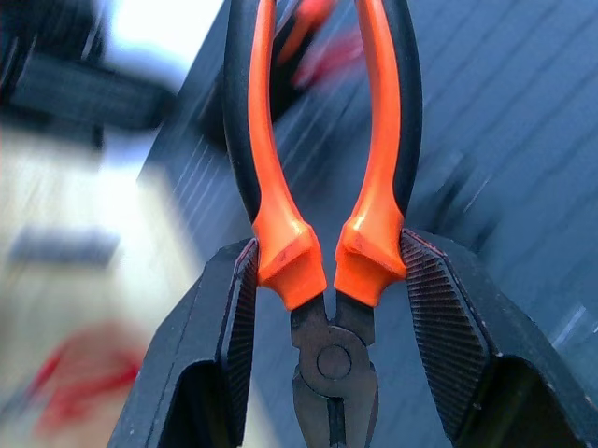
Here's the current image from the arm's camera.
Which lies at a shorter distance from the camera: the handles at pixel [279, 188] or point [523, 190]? The handles at pixel [279, 188].
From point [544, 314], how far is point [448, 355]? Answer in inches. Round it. 7 in.
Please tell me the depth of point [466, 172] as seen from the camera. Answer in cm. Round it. 25 cm.
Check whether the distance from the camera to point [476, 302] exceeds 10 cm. No.
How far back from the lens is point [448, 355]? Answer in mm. 72 mm.
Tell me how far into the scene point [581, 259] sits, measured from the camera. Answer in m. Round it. 0.20 m.
